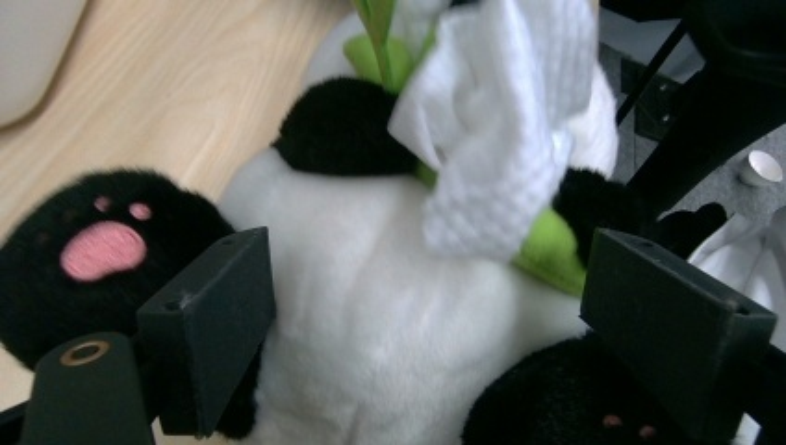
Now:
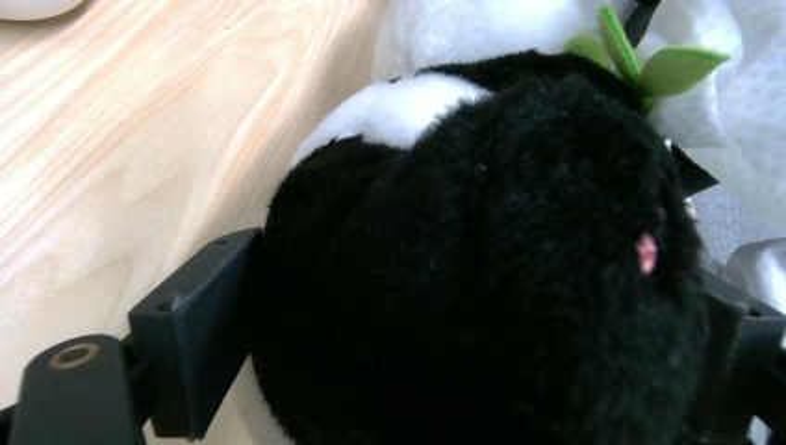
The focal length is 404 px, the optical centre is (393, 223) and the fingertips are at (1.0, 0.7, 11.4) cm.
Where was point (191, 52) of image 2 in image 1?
[136, 125]
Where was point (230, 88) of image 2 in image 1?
[171, 148]
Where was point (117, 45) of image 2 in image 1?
[71, 133]
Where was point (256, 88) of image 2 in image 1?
[195, 144]
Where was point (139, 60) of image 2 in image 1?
[91, 140]
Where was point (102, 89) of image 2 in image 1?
[60, 172]
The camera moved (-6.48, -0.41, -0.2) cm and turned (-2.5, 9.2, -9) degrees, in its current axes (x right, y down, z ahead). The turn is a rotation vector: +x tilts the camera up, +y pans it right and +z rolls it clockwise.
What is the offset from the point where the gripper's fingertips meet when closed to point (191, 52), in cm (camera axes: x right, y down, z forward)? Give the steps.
Same point in image 1: (136, 125)
Lens distortion: small
Without the rotation = (136, 125) rotated by (2.5, -9.2, 9) degrees = (53, 42)
Disparity in x = 53 - 191 = -138 px
Pixels from centre = 53 - 393 = -340 px
Depth = (focal length · move right - pixels from centre · move ahead) / disparity = (404 · (-6.48) - (-340) · (-0.2)) / (-138) = (-2617.92 - 68) / (-138) = -2685.92 / (-138) = 19.5 cm
Right of the camera = (x - centre x) · depth / focal length = (191 - 393) · 19.5 / 404 = -9.8 cm
Down from the camera = (y - centre y) · depth / focal length = (52 - 223) · 19.5 / 404 = -8.3 cm
From the fingertips = (right, down, depth) - fingertips = (-9.8, -8.3, 19.5) - (1.0, 0.7, 11.4) = (-10.8, -9.0, 8.1) cm
Would closing now pinch that exact spot? no
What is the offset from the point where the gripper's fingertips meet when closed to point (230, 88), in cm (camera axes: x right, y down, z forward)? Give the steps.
Same point in image 1: (171, 148)
Lens distortion: small
Without the rotation = (171, 148) rotated by (2.5, -9.2, 9) degrees = (93, 77)
Disparity in x = 93 - 230 = -137 px
Pixels from centre = 93 - 393 = -300 px
Depth = (focal length · move right - pixels from centre · move ahead) / disparity = (404 · (-6.48) - (-300) · (-0.2)) / (-137) = (-2617.92 - 60) / (-137) = -2677.92 / (-137) = 19.5 cm
Right of the camera = (x - centre x) · depth / focal length = (230 - 393) · 19.5 / 404 = -7.9 cm
Down from the camera = (y - centre y) · depth / focal length = (88 - 223) · 19.5 / 404 = -6.5 cm
From the fingertips = (right, down, depth) - fingertips = (-7.9, -6.5, 19.5) - (1.0, 0.7, 11.4) = (-8.9, -7.2, 8.1) cm
Would closing now pinch that exact spot? no
